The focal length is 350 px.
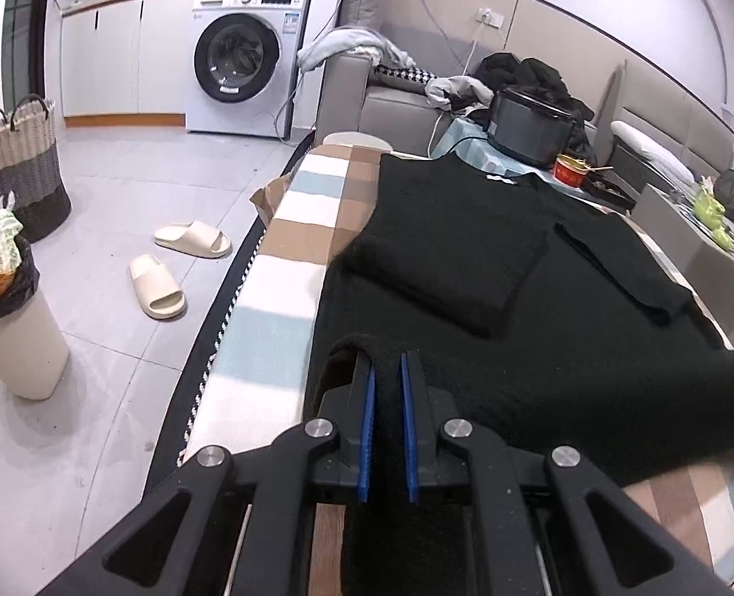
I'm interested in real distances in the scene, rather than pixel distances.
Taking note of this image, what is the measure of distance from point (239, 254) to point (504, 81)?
70.70 inches

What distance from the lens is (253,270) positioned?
327 millimetres

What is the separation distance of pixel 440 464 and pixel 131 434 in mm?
846

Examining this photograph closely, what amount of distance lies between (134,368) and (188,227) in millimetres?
575

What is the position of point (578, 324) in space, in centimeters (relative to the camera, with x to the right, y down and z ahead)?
(23.2, 3.3, 33.3)

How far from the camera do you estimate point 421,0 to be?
1.71m

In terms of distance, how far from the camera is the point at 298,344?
0.28 m

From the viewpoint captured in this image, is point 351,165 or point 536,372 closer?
point 536,372

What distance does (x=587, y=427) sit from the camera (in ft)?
0.64

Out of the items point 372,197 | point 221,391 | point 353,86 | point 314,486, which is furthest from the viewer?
point 353,86

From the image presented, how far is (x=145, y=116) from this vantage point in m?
1.85

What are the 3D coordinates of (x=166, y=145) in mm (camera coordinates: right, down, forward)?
(-1225, -886, 1704)

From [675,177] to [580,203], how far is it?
205.2 cm

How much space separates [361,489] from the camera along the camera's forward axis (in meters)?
0.07

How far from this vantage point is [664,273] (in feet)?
1.48

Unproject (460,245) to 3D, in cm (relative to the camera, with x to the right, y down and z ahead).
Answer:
(10.7, -6.0, 38.5)

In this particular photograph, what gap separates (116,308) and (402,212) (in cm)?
93.7

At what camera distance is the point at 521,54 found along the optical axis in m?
1.89

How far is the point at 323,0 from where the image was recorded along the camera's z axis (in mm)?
1351

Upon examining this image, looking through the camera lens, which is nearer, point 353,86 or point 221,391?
point 221,391

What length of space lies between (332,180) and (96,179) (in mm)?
1684

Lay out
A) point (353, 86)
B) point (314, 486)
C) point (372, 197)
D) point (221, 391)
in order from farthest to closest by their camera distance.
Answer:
point (353, 86) → point (372, 197) → point (221, 391) → point (314, 486)

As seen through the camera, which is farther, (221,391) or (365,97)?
(365,97)
